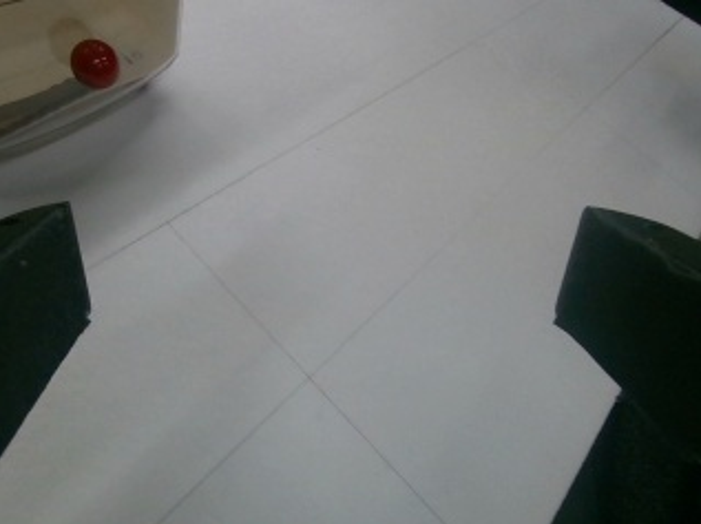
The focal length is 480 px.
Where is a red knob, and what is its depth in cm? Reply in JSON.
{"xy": [93, 63], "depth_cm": 17.1}
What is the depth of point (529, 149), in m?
0.306
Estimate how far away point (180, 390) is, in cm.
17.9
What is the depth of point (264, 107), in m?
0.264
